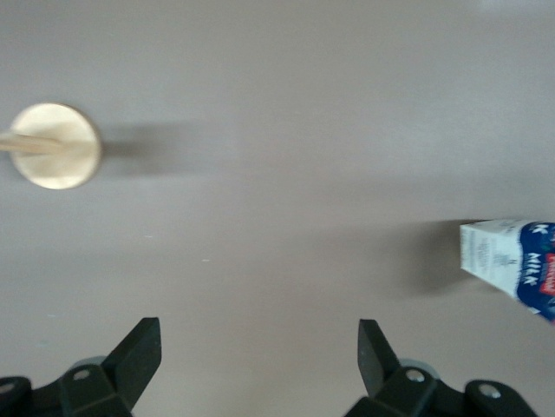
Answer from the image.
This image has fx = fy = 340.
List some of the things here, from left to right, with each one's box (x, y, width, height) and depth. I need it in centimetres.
wooden paper towel holder: [0, 103, 101, 86]; 48.1 cm
blue white milk carton: [460, 220, 95, 104]; 41.6 cm

